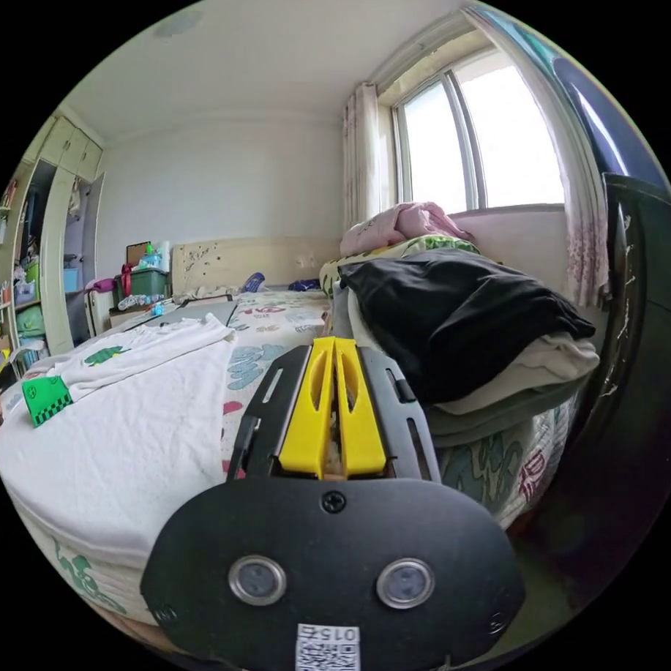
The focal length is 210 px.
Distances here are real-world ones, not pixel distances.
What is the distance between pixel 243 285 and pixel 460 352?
2644 mm

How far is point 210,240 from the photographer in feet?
7.186

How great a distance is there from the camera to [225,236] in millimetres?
2244

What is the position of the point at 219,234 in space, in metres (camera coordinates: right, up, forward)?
(-1.458, 1.287, 2.216)

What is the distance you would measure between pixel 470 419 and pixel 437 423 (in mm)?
41

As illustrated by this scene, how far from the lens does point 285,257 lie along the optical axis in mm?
2553

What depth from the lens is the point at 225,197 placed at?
2113 millimetres

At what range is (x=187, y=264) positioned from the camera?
212.4 centimetres

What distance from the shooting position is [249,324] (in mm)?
696

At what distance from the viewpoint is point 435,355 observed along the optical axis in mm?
167

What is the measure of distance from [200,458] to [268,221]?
9.301 feet

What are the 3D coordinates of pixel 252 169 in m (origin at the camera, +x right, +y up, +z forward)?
(-1.100, 2.210, 2.112)

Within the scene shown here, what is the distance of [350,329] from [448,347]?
6.13 inches

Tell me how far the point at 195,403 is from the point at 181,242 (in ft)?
9.307

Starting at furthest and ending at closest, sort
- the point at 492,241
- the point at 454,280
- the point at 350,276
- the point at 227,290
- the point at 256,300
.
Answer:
the point at 227,290
the point at 256,300
the point at 492,241
the point at 350,276
the point at 454,280

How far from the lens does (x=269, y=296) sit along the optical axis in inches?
66.44

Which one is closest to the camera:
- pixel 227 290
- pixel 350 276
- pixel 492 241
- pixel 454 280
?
pixel 454 280

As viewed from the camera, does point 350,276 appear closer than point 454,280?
No

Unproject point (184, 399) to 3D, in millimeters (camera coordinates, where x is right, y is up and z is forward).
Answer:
(-223, -92, 247)

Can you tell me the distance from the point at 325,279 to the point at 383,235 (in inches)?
21.90

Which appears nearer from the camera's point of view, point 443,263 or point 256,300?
point 443,263

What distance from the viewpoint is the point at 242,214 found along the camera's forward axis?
88.60 inches

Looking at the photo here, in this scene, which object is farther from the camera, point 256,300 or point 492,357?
point 256,300
